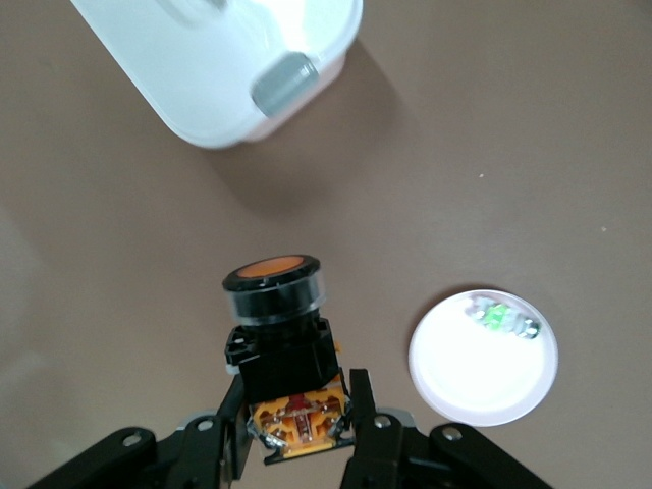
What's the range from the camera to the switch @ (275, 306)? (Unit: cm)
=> 12.5 centimetres.
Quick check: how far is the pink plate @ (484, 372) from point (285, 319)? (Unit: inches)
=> About 19.0 inches apart.
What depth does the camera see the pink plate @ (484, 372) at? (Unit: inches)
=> Close to 20.8 inches.
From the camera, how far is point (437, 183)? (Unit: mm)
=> Its depth is about 520 millimetres.
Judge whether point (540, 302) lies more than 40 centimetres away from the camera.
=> Yes
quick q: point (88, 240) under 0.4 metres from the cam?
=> No
